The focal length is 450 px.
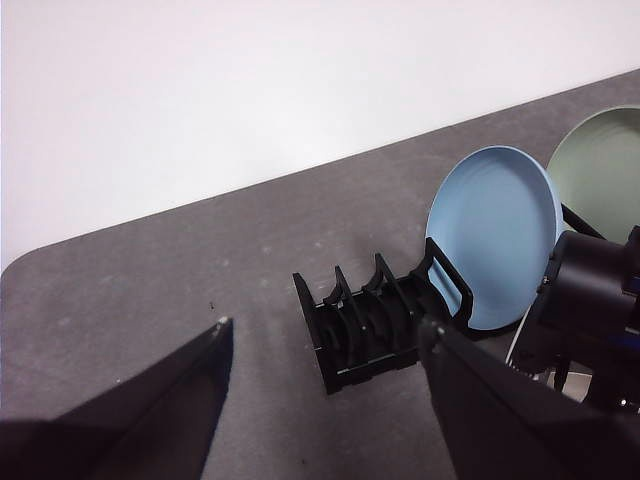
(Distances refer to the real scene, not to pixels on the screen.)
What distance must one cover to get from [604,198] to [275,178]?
540 millimetres

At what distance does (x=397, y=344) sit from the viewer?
19.85 inches

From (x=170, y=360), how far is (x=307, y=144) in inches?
30.61

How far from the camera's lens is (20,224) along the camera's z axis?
0.783 meters

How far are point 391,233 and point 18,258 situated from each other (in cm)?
65.2

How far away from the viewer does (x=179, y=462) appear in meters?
0.095

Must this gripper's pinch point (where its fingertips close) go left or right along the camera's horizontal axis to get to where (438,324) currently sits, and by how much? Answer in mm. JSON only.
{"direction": "right", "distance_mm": 30}

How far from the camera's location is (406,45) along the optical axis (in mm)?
791

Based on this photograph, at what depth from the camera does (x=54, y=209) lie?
78.7 centimetres

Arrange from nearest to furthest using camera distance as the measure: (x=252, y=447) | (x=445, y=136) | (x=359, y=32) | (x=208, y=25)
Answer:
1. (x=252, y=447)
2. (x=208, y=25)
3. (x=359, y=32)
4. (x=445, y=136)

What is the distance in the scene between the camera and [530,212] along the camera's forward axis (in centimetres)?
46.7

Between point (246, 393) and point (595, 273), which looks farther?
point (246, 393)

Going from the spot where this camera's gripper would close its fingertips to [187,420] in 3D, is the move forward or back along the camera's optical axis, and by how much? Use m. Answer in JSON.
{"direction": "back", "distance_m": 0.035}

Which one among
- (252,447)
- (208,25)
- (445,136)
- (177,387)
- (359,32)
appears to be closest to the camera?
(177,387)

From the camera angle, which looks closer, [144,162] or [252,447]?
[252,447]

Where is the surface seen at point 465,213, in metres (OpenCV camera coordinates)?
(0.167, -0.033, 0.553)

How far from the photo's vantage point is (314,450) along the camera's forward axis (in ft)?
1.491

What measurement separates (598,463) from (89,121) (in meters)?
0.810

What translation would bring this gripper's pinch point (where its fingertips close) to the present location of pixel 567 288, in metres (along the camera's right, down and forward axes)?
(0.138, 0.000, 0.129)

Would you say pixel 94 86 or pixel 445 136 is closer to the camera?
pixel 94 86

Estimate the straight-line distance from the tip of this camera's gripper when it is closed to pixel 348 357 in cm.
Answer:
38.4

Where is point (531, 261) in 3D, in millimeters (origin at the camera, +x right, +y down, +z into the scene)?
(203, 21, 455)

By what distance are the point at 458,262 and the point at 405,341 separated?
0.123 metres

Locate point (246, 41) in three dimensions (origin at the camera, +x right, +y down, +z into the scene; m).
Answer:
(-0.129, -0.315, 0.721)

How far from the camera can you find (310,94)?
798mm

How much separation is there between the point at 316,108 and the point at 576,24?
0.511m

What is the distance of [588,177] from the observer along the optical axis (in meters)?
0.563
